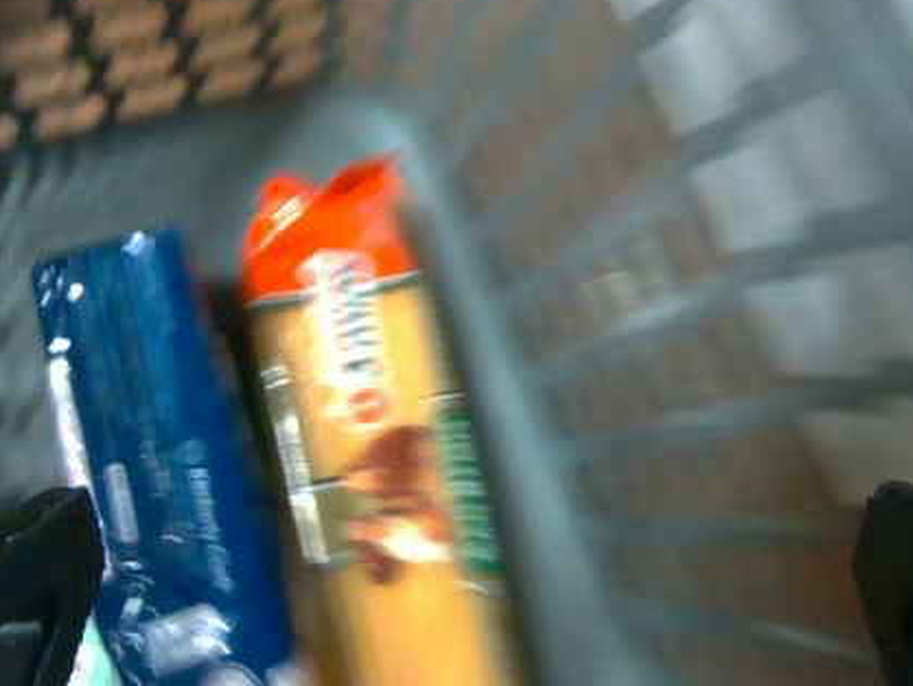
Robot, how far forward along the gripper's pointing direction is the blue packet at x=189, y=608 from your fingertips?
7.5cm.
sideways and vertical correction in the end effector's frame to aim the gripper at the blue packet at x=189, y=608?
Left 8.5cm / down 9.8cm.
